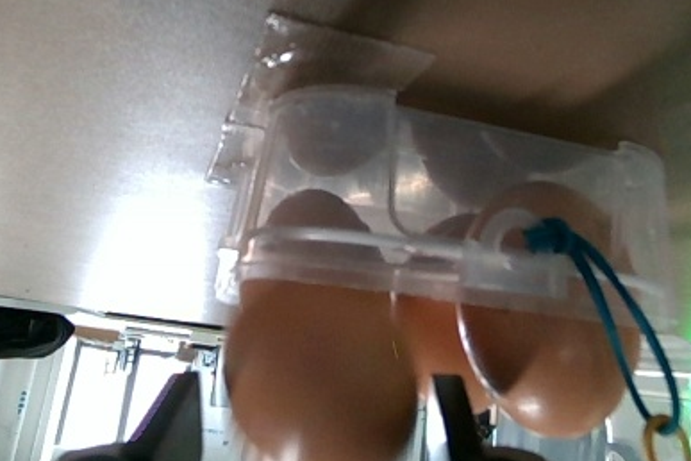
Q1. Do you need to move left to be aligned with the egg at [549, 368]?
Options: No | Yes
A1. No

